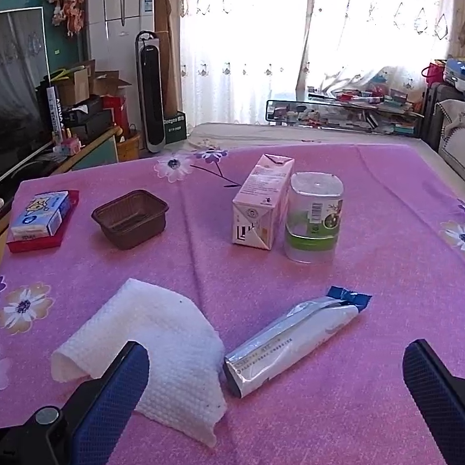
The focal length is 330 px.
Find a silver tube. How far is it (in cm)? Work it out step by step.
Position in the image: (296, 338)
Endpoints: (281, 315), (309, 354)
Span in pixels = √((309 − 281)² + (354 − 315)²) = 48 px
True span ≈ 3.3 cm
Distance from the camera = focal length × true span ÷ span in pixels = 330 × 3.3 ÷ 48 = 22.7 cm
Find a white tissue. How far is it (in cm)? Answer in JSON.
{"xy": [161, 333], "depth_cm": 22.3}
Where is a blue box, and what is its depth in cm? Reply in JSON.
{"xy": [39, 219], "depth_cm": 30.3}
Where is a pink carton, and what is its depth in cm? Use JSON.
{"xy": [261, 208], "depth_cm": 29.4}
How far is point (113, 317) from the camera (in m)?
0.202
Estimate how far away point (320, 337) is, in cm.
22.6
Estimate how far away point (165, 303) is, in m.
0.235
